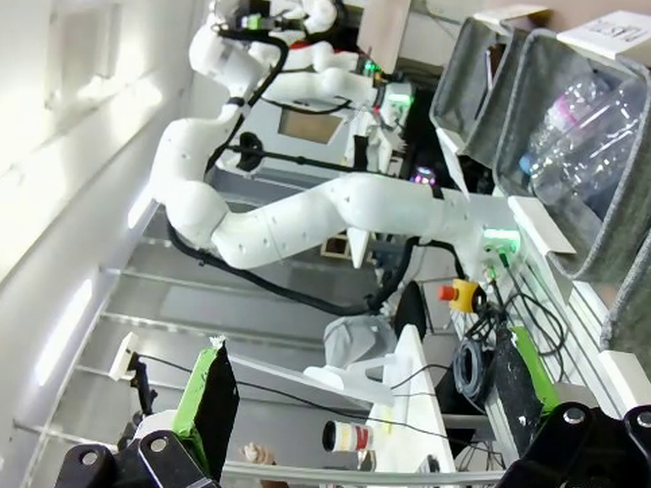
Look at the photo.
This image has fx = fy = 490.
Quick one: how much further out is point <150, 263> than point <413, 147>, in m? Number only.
2.15

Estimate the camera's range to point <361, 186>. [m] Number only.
0.91

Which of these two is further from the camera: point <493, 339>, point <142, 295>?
point <142, 295>

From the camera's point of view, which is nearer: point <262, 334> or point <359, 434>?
point <359, 434>

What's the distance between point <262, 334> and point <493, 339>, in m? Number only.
3.20

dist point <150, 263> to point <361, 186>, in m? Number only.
3.75

